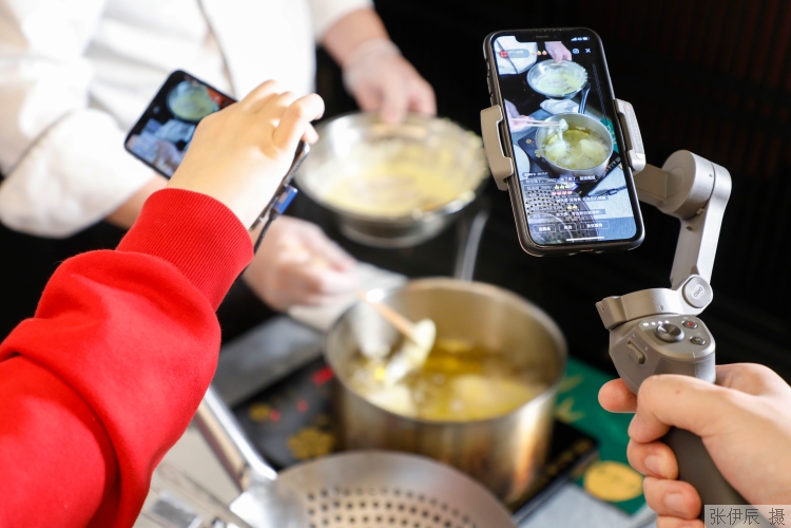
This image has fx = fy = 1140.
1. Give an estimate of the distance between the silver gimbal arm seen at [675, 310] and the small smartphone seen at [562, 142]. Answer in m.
About 0.129 m apart.
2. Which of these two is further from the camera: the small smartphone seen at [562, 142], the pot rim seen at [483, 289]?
The pot rim, by depth.
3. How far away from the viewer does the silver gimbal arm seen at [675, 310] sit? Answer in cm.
The camera is 72.8 cm from the silver gimbal arm seen at [675, 310].
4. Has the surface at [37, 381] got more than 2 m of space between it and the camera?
No
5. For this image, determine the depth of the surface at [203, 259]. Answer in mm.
Looks like 757 mm.
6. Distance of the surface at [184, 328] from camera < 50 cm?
No
